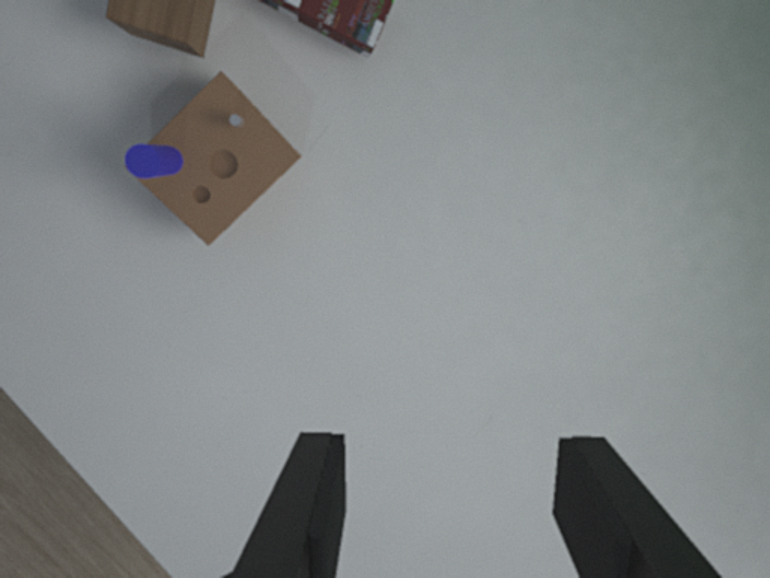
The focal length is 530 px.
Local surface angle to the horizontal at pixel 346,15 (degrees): 0
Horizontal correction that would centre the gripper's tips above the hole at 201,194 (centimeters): 9.1
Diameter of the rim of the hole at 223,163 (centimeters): 1.6
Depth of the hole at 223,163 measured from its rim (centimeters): 0.4
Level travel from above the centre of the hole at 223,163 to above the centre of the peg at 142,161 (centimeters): 3.0
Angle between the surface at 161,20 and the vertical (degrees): 90
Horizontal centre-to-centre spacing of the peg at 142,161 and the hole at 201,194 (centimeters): 2.5
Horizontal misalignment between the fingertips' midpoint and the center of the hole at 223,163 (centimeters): 8.8
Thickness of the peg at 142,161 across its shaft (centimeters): 1.6
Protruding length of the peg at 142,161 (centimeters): 4.9
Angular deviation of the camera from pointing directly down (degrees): 16
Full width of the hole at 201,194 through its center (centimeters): 1.0
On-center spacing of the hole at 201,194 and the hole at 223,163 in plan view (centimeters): 2.2
